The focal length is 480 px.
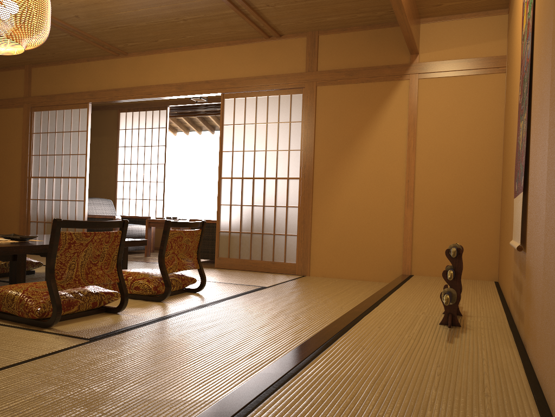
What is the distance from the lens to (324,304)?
3327mm

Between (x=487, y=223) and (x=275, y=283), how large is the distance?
6.44 feet

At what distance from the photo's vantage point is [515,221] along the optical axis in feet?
8.12

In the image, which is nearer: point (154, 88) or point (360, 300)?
point (360, 300)

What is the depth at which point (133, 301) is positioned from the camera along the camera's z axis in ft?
10.5

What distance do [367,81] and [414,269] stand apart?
1870 mm

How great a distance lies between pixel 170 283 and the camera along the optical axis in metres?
3.18

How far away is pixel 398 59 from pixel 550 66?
10.5 ft

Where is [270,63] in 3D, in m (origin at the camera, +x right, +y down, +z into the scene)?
(-0.08, -1.64, 5.11)

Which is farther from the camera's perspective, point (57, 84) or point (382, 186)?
point (57, 84)

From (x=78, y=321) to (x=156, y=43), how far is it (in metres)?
3.83

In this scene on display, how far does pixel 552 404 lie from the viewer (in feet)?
4.25

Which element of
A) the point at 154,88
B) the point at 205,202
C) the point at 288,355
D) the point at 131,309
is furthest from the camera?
the point at 205,202

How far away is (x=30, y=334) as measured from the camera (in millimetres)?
2250

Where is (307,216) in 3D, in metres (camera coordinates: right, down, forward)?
(0.30, -0.02, 4.92)

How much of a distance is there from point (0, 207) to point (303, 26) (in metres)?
4.80

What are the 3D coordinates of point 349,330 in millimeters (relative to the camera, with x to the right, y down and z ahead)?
(325, 507, 2172)

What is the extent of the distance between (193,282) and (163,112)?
9.41 metres

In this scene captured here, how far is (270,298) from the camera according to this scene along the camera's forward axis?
3.50 m

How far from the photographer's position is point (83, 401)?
1.49 metres

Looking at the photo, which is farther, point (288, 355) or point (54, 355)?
point (54, 355)

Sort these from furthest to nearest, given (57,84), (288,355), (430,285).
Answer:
(57,84), (430,285), (288,355)

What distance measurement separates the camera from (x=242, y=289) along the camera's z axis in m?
3.89
